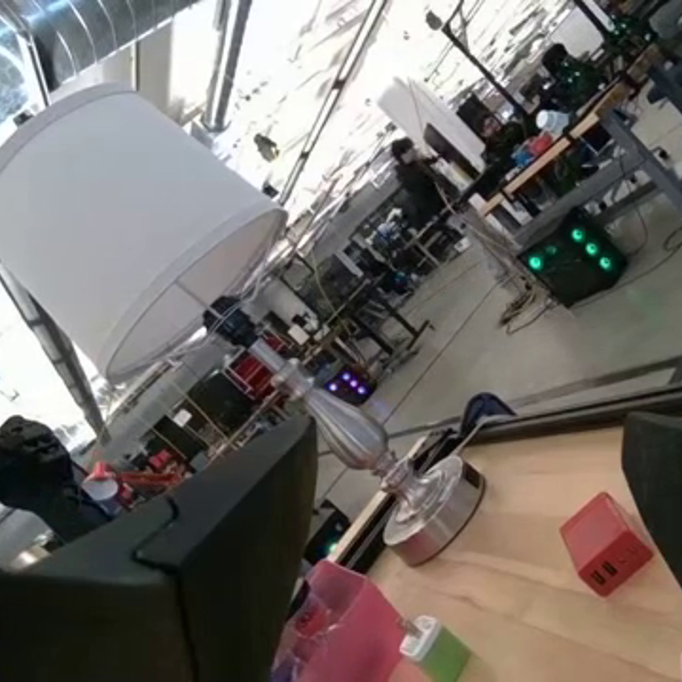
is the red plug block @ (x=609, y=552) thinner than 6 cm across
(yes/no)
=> Yes.
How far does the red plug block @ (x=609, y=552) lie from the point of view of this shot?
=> I'd estimate 39.2 cm.
